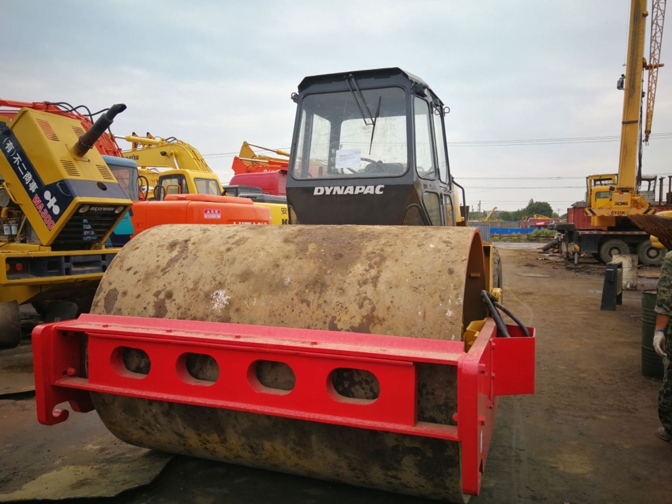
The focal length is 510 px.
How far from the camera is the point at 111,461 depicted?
3041mm

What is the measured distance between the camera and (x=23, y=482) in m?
2.81

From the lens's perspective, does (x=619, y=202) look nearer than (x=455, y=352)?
No

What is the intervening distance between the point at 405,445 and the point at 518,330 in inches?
34.8

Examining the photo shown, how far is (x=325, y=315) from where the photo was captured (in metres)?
2.16

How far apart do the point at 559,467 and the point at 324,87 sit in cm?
311

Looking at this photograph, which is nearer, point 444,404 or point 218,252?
point 444,404

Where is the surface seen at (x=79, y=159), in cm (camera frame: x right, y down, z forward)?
(-308, -111, 609)

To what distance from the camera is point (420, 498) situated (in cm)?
258

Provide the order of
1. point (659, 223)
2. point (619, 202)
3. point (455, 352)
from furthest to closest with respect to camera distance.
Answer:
1. point (619, 202)
2. point (659, 223)
3. point (455, 352)

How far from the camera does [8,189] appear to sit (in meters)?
6.20

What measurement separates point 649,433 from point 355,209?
2670 millimetres

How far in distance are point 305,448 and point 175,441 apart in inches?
27.0

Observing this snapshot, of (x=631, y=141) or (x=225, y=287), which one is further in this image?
(x=631, y=141)

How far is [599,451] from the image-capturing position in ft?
10.9

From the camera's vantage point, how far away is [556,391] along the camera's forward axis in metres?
4.54

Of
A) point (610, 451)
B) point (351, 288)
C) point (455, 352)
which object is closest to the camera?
point (455, 352)

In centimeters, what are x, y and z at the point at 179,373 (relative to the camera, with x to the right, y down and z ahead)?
(-66, 51, 213)

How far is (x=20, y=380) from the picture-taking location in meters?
4.75

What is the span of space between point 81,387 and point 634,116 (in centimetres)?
1892

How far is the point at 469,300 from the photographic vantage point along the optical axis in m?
3.06

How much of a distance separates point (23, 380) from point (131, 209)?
3947 mm

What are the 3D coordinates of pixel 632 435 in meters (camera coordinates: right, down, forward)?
(2.11, 1.31, 3.61)
